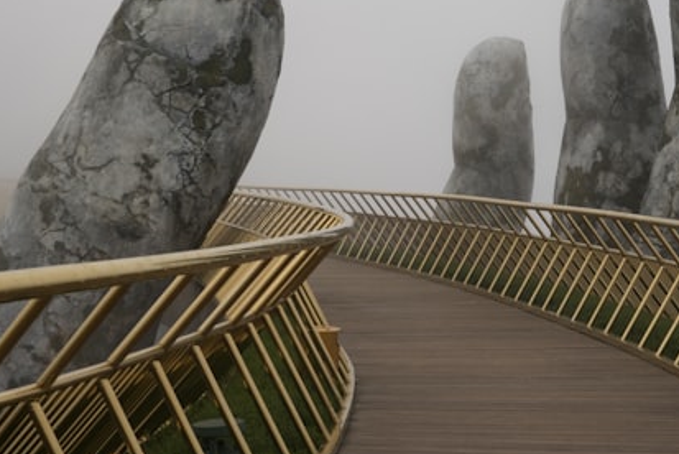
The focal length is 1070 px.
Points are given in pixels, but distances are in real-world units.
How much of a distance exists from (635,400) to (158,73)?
17.0 ft

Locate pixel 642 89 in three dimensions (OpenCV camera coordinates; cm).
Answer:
(512, -232, 1778)

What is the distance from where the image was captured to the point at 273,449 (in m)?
6.58

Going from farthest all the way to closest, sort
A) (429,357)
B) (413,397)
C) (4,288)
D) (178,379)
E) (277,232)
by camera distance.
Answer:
1. (277,232)
2. (429,357)
3. (413,397)
4. (178,379)
5. (4,288)

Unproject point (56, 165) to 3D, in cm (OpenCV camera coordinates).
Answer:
(-259, -57, 997)

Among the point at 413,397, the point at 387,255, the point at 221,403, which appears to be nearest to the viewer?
the point at 221,403

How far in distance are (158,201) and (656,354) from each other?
469cm

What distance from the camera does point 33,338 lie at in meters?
9.40

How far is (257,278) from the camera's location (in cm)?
486

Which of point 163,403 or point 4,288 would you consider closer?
point 4,288

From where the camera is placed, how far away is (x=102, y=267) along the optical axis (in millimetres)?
3124

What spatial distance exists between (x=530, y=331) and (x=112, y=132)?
15.2ft

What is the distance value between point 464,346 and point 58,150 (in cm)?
420

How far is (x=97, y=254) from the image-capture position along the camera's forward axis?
9598mm

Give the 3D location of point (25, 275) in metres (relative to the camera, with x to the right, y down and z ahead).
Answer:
(-0.79, 0.12, 2.77)

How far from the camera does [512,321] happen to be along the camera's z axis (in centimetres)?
1172

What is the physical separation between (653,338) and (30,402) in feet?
27.2

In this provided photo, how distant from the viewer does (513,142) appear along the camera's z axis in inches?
818

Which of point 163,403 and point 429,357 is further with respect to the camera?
point 429,357

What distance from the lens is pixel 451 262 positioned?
1655 cm

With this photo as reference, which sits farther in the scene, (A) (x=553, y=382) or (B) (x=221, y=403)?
(A) (x=553, y=382)

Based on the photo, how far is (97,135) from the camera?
991cm

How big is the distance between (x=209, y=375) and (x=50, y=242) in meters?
5.64
